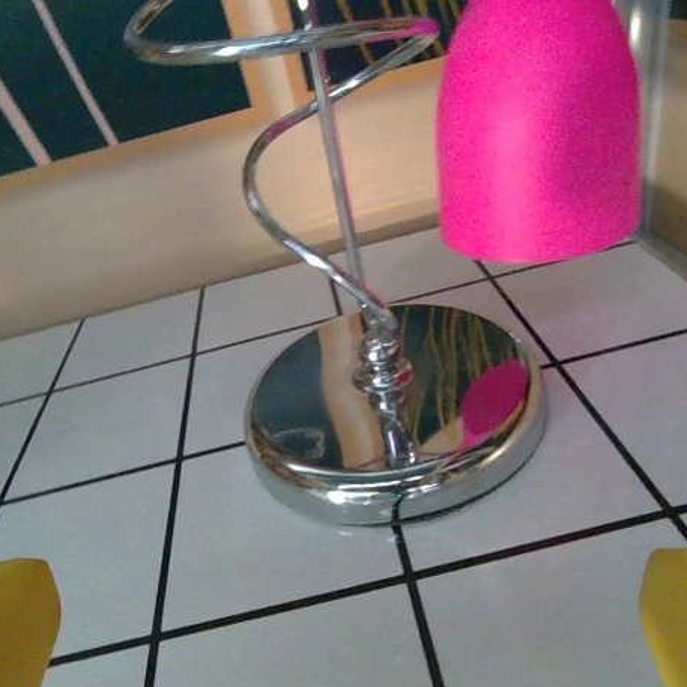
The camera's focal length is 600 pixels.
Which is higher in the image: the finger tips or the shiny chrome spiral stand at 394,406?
the shiny chrome spiral stand at 394,406
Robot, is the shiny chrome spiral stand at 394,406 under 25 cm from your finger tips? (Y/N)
Y
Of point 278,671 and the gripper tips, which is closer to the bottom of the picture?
point 278,671
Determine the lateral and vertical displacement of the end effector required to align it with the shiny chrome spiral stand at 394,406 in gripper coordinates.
right by 2.7 cm, then down by 6.7 cm
